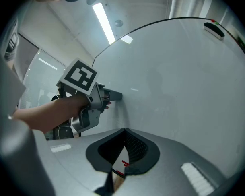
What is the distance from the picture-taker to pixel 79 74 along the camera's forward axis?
10.0 cm

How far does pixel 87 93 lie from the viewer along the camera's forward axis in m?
0.11

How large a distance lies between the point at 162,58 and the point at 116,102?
25.1 cm

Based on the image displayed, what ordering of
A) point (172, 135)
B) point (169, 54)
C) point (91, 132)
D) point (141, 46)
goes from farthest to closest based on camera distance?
1. point (91, 132)
2. point (141, 46)
3. point (169, 54)
4. point (172, 135)

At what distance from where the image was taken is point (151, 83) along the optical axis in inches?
7.31

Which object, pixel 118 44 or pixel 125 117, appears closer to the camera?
pixel 125 117

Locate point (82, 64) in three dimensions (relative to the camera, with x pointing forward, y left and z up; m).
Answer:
(0.104, 0.081, 0.069)

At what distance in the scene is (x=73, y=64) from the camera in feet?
0.29

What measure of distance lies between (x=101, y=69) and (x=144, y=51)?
13.02 inches

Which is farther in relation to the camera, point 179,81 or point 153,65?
point 153,65

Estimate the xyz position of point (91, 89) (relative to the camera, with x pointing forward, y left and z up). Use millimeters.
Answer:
(118, 64, 17)

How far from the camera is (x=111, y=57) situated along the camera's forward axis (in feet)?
1.25

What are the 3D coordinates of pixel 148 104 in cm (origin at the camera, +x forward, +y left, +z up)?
(17.8, -8.1, -2.0)

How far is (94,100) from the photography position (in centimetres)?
12.9

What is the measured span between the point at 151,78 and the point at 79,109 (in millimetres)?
230

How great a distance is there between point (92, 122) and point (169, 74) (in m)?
0.26

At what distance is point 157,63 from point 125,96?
0.17m

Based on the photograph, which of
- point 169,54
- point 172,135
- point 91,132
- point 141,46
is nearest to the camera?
point 172,135

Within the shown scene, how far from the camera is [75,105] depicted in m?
0.12

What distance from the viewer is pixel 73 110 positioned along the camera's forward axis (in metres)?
0.12

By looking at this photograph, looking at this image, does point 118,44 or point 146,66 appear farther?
point 118,44

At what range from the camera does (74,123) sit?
0.438 feet

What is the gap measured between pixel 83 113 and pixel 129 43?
43.8cm
